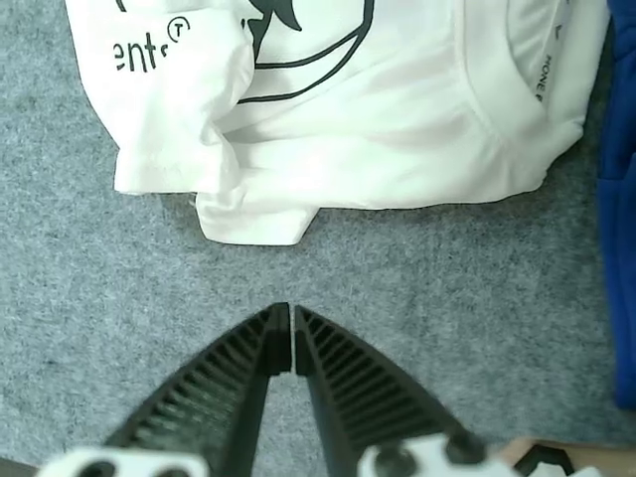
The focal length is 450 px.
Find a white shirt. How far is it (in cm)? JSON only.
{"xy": [378, 119], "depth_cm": 19.9}
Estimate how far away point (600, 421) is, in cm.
20.5
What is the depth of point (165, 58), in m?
0.201
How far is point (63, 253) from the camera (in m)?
0.268
